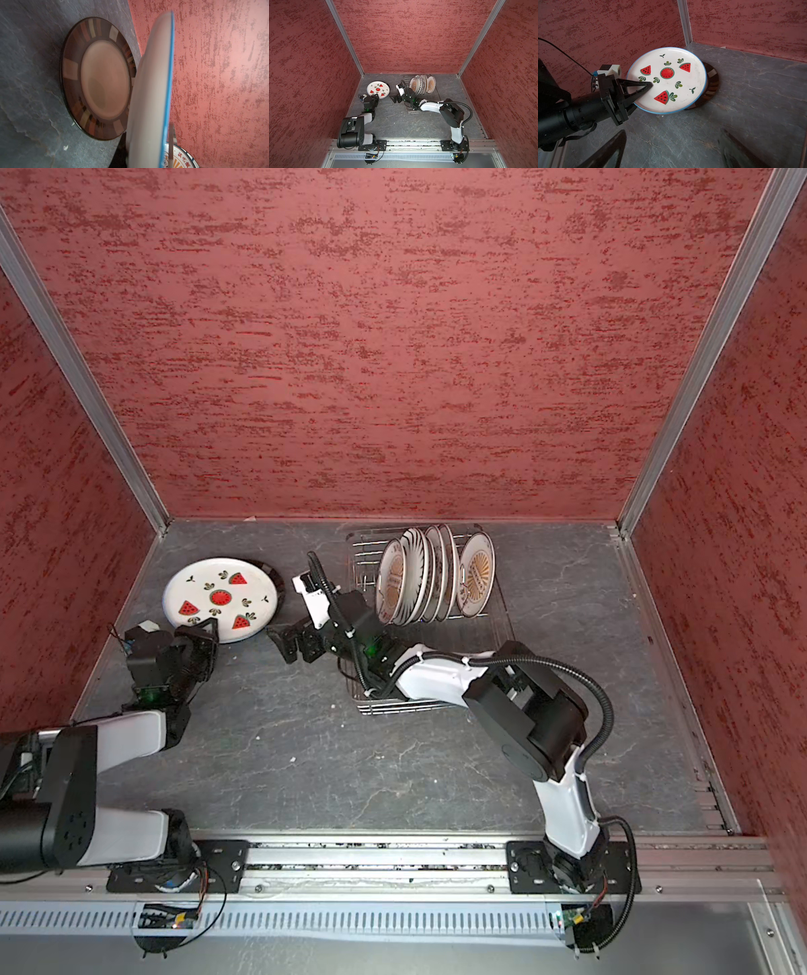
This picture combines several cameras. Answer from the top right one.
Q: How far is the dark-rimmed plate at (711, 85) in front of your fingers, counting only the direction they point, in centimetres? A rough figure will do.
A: 19 centimetres.
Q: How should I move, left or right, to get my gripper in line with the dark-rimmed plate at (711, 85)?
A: Right.
